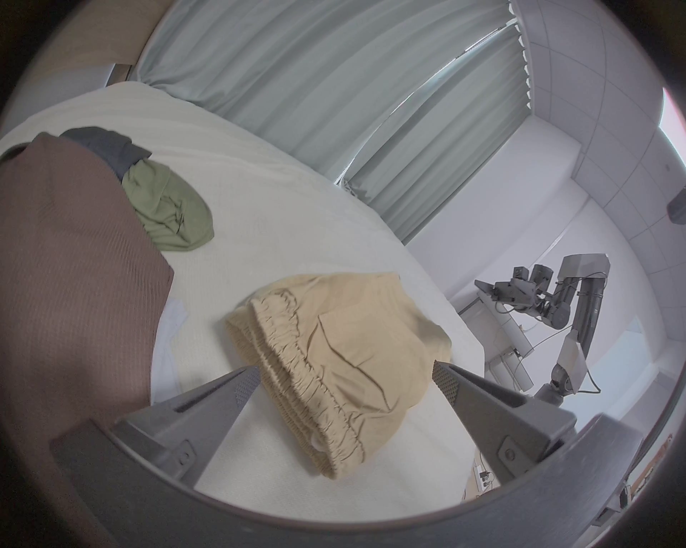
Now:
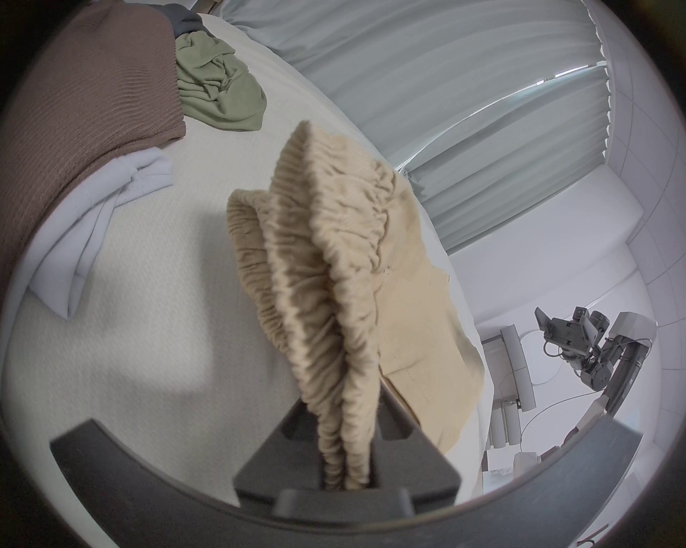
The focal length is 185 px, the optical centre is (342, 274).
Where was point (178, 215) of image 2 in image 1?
[202, 331]
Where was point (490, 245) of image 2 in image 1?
[442, 222]
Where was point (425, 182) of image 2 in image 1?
[365, 185]
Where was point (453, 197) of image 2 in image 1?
[395, 191]
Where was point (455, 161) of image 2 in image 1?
[388, 159]
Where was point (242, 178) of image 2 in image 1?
[221, 288]
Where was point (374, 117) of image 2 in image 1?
[303, 141]
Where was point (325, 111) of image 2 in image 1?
[256, 164]
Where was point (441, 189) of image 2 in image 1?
[382, 187]
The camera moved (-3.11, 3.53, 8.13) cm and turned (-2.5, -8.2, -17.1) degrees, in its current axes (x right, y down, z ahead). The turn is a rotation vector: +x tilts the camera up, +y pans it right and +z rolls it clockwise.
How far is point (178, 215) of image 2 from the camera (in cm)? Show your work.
Same point in image 1: (202, 331)
Lens distortion: too large to triangulate
Estimated depth ~ 6.5 cm
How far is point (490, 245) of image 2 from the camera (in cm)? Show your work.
Same point in image 1: (442, 222)
Lens distortion: too large to triangulate
Estimated depth ~ 171.2 cm
